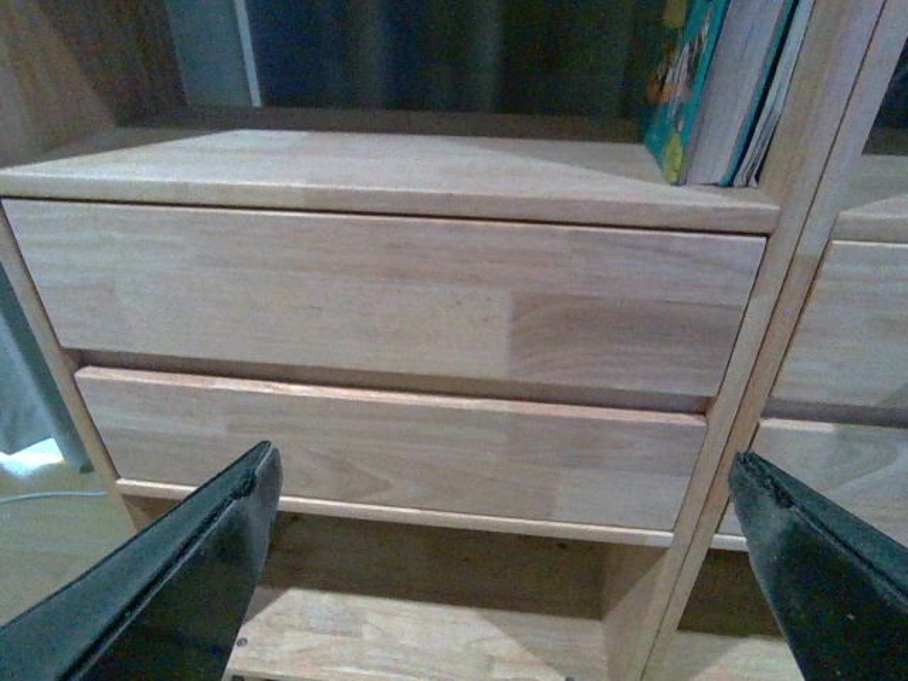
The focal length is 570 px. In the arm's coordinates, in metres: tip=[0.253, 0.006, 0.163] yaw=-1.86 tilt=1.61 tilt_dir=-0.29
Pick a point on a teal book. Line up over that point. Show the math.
Teal book: at (717, 85)
Spot straight below the gripper: (489, 632)
Offset right in the image ≈ 0.161 m
Offset up in the image ≈ 0.320 m
Image right, in the arm's axes = (cos(yaw), sin(yaw)) = (cos(-1.86), sin(-1.86)) = (-0.285, -0.958)
Image up, in the arm's axes = (-sin(yaw), cos(yaw)) = (0.958, -0.285)
Move = offset right × image right + offset up × image up = 0.161 × (-0.285, -0.958) + 0.320 × (0.958, -0.285) = (0.261, -0.245) m
Target = tip + move = (0.253, 0.006) + (0.261, -0.245) = (0.514, -0.239) m
Length of the move = √(0.261² + (-0.245)²) = 0.358 m
Lined up before moving (within 0.02 m)? 0.358 ≥ 0.02, so no
